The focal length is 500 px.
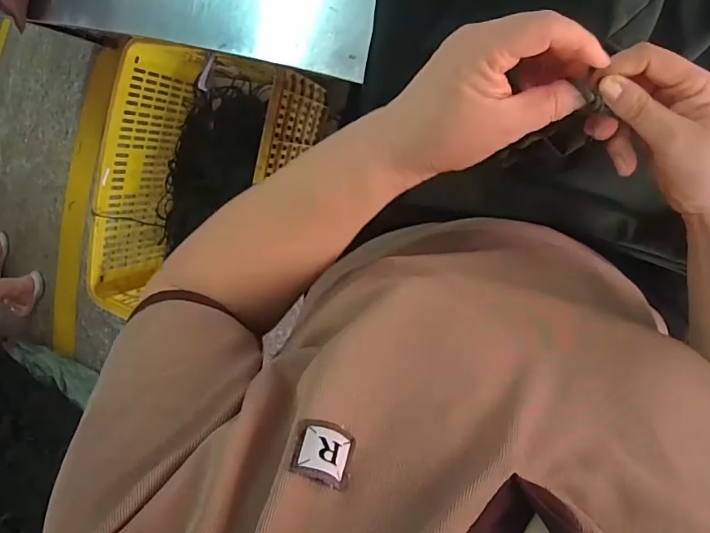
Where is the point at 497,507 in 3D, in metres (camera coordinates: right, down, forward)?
(0.052, 0.097, 0.178)

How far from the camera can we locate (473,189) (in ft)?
1.63

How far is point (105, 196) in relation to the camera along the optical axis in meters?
1.02

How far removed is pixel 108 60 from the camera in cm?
129.2

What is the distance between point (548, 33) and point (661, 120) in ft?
0.28

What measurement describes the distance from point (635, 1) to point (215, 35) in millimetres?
466

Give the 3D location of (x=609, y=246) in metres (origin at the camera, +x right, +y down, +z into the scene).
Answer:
(0.260, -0.017, 0.469)

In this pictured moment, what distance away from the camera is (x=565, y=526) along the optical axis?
0.17m

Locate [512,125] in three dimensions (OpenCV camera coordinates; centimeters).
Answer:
(8.7, -7.8, 26.2)

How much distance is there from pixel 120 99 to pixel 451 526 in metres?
1.06

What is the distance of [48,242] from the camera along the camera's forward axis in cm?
144.3

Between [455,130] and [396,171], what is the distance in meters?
0.04

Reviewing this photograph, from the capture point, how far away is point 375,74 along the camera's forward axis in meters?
0.47

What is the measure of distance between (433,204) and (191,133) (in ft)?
2.83

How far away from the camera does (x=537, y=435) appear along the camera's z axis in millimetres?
214

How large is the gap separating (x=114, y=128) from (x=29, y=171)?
72.9 cm

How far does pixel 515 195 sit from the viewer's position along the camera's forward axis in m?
0.48

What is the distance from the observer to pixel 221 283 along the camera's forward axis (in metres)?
0.33
